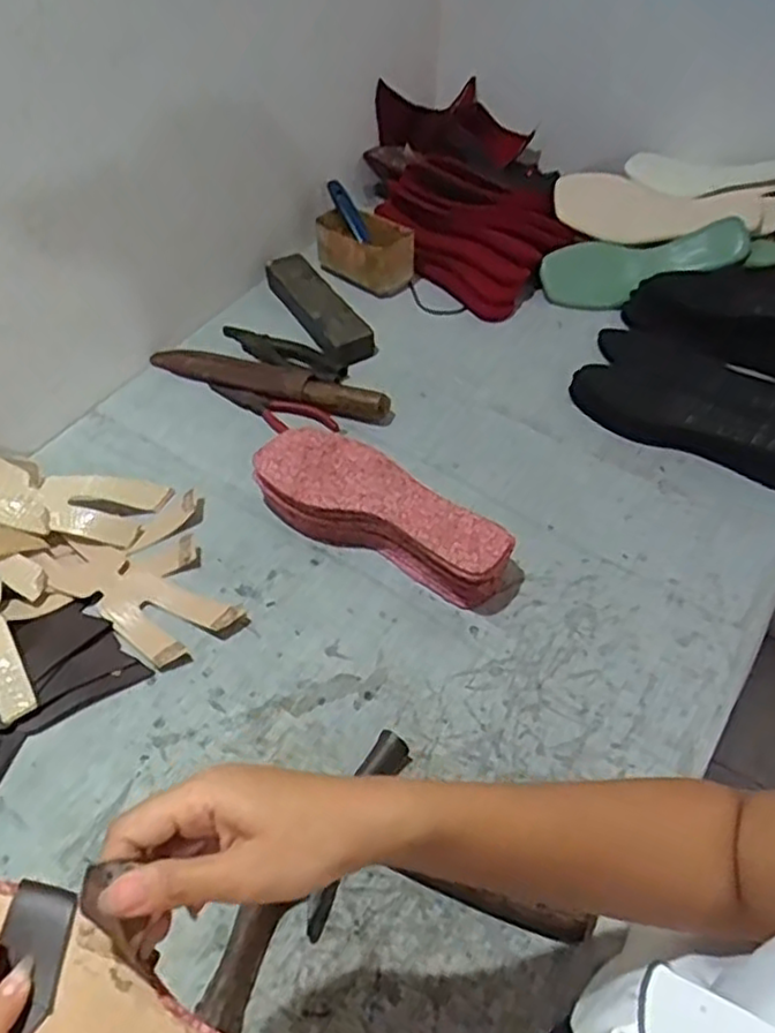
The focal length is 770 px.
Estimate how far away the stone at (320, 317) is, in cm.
91.1
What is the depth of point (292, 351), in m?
0.878
